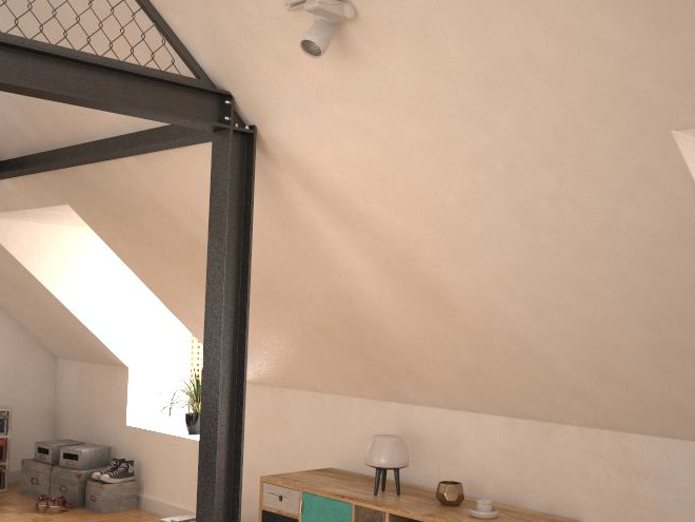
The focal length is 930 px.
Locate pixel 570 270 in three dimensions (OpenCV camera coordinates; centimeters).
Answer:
(88, 4, 367)

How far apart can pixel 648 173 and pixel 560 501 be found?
7.05 ft

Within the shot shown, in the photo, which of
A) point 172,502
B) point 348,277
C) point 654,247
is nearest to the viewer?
point 654,247

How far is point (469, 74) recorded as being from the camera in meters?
3.14

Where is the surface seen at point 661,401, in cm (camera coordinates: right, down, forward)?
(136, 61, 404)

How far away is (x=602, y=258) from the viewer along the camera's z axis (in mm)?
3516

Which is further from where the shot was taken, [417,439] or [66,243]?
[66,243]

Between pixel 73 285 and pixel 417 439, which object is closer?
pixel 417 439

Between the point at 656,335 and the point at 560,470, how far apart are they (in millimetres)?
1200

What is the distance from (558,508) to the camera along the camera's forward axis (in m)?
4.63

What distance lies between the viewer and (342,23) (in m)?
3.26

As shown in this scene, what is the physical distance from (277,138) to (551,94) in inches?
54.1

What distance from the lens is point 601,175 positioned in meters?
3.18

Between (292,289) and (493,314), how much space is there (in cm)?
127

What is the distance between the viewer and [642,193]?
3149 millimetres

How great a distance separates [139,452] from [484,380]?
3.70 meters

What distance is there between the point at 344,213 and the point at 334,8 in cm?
125

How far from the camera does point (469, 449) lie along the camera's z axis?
5054 millimetres

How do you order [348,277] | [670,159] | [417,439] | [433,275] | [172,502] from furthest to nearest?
[172,502], [417,439], [348,277], [433,275], [670,159]

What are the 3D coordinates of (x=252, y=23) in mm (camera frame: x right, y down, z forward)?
(-358, -890, 3512)

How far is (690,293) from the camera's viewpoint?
341 centimetres

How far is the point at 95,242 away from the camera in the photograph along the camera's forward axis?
292 inches

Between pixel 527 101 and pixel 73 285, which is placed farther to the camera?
pixel 73 285
